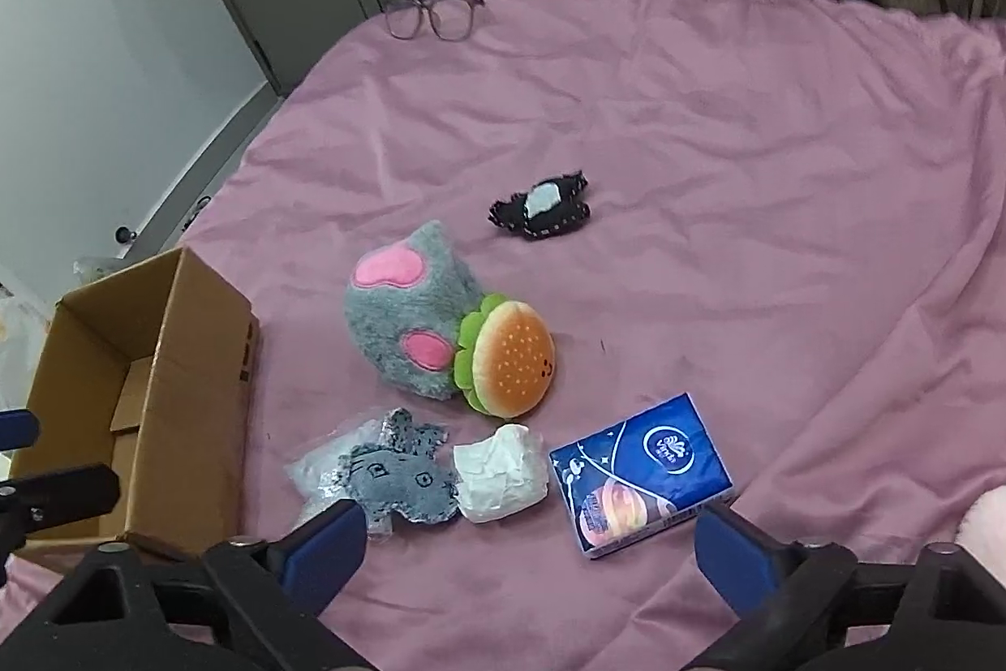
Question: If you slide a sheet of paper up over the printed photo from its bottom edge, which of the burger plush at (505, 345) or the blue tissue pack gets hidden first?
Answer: the blue tissue pack

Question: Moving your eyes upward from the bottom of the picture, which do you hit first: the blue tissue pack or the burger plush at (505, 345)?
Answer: the blue tissue pack

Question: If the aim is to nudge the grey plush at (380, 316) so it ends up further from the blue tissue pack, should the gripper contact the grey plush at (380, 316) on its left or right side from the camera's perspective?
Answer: right

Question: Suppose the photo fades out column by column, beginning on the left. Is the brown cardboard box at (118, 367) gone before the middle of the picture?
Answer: yes

